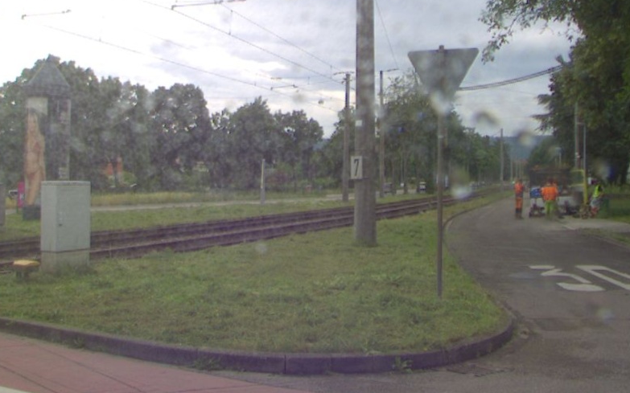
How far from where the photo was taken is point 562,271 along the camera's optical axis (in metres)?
15.3

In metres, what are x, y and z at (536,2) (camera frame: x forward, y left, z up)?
(24.82, -6.68, 5.70)

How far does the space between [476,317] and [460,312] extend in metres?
0.28

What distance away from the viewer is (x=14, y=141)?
67.4 m

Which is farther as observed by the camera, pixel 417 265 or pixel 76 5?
pixel 76 5

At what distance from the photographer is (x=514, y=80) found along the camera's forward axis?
5268 centimetres

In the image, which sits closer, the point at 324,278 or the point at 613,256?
the point at 324,278

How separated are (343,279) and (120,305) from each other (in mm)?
4089

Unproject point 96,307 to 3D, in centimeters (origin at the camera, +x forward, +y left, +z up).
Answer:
(837, 236, -115)

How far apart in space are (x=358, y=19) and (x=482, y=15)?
1080 centimetres

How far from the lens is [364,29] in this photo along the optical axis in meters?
18.0

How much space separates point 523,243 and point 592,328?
13.1 metres

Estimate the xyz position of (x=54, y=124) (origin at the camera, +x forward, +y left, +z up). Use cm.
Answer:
(2501, 854, 228)

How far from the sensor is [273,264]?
504 inches

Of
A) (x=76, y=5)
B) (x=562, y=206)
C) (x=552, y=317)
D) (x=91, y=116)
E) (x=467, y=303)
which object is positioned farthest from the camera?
(x=91, y=116)

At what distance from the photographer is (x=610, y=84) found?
43.3 metres

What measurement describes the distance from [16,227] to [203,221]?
9.30 m

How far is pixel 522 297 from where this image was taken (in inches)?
461

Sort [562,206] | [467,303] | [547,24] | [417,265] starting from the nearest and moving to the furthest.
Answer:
[467,303] → [417,265] → [547,24] → [562,206]

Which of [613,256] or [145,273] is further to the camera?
[613,256]

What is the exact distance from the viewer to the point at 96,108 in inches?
2924

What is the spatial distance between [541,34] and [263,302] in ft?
62.4

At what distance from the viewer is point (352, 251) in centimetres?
1658
